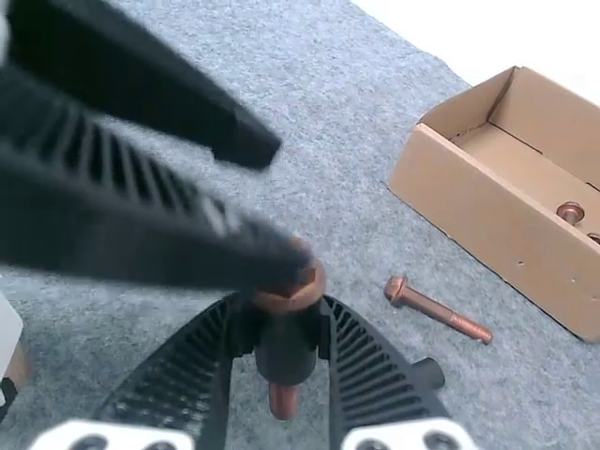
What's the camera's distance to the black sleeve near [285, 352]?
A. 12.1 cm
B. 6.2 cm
A
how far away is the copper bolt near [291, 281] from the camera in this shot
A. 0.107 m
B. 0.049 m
A
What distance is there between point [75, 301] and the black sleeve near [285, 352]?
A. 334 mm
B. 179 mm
B
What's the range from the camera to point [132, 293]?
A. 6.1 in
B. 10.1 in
B
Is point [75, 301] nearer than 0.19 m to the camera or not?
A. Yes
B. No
B
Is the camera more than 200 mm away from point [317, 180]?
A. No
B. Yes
B
